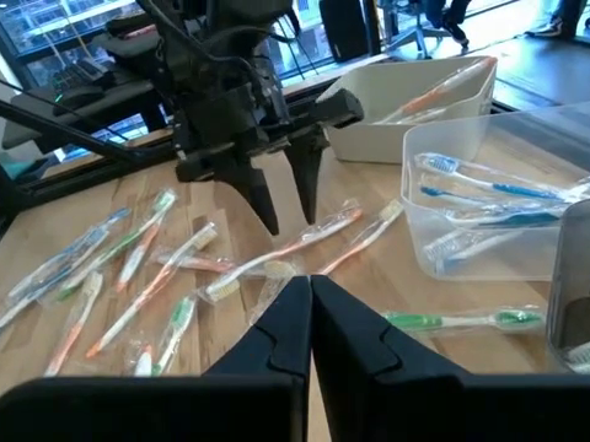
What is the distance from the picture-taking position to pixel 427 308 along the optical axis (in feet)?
1.045

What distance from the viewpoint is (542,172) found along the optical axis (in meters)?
0.420

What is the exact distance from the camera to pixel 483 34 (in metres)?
3.293

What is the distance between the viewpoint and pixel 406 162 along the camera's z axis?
36.3 centimetres

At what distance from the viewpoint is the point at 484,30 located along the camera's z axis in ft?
10.985

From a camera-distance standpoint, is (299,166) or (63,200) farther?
(63,200)

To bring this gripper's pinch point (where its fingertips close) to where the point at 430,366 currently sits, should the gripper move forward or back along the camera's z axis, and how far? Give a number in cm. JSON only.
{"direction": "back", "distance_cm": 4.9}

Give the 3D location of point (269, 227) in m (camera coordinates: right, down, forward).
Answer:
(-0.025, 0.006, 0.382)

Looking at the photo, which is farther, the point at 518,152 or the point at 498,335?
the point at 518,152

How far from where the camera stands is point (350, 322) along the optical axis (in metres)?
0.076

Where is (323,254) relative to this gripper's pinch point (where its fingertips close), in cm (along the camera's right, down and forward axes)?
(2.2, 1.5, 28.9)

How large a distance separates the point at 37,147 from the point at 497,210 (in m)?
0.911

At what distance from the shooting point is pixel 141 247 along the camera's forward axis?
471 millimetres

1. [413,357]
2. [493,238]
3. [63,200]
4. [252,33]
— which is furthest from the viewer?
[63,200]

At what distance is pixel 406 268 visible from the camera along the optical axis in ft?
1.174

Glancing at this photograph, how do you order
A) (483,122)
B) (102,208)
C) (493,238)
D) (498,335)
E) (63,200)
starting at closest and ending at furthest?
(498,335), (493,238), (483,122), (102,208), (63,200)

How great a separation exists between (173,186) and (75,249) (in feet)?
0.551

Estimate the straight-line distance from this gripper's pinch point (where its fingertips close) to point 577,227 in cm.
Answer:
22.9

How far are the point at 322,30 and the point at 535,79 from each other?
1683 millimetres

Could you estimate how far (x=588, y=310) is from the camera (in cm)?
28.2

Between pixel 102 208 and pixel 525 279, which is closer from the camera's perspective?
pixel 525 279

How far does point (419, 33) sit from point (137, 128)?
9.547 ft

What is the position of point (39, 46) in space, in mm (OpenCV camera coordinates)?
(-1988, -1364, 3003)

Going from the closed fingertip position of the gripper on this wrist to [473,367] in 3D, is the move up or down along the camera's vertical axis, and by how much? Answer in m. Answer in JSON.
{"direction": "down", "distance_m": 0.080}

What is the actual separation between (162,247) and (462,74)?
1.348 feet

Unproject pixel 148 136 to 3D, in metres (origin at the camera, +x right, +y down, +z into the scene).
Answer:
(-0.287, -0.164, 0.767)

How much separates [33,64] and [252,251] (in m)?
3.537
